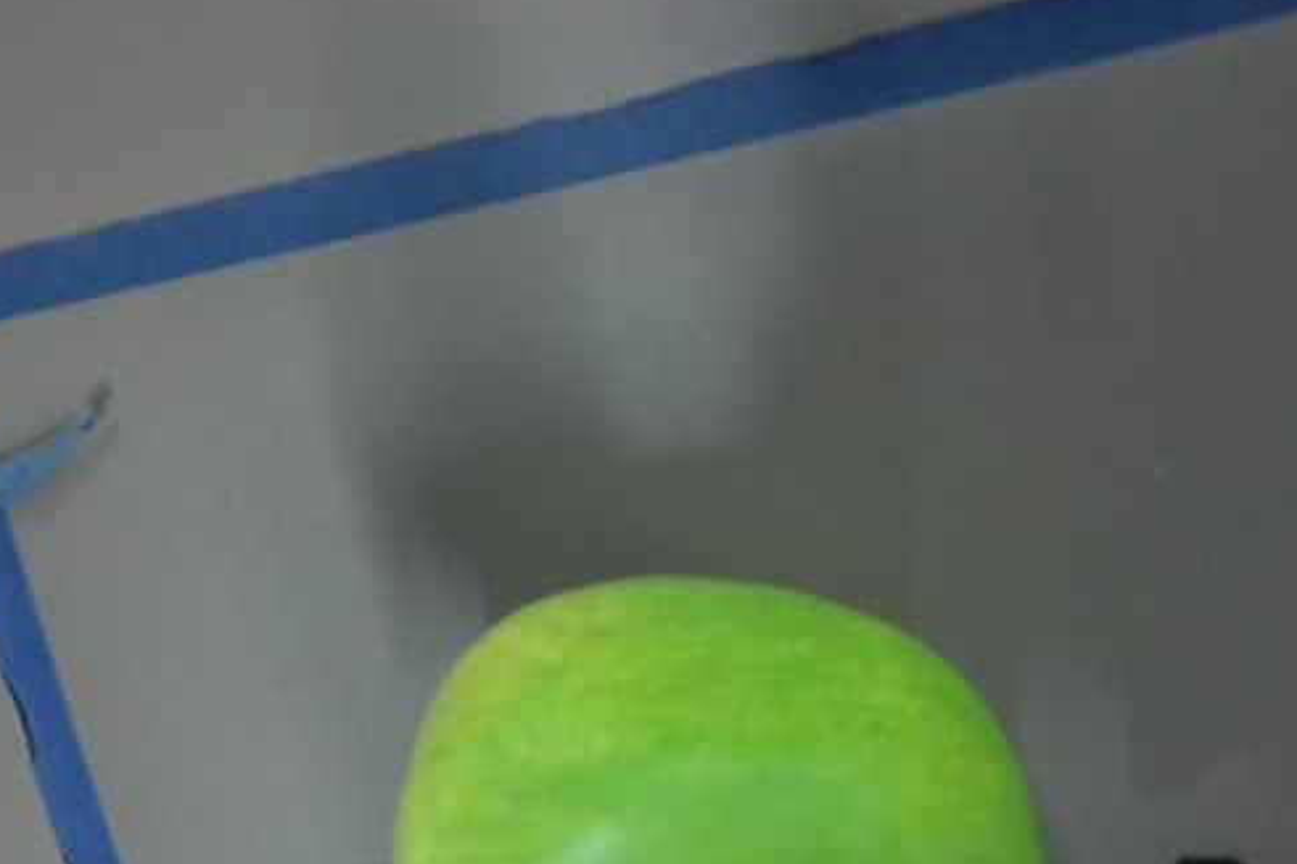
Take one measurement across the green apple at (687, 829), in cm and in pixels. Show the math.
Actual size ~ 8.3 cm
Endpoints: (397, 829), (1034, 829)
Size in pixels = 1034 - 397 = 637 px
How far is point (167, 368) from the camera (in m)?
0.183
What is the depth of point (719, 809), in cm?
14.1
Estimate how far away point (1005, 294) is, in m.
0.166
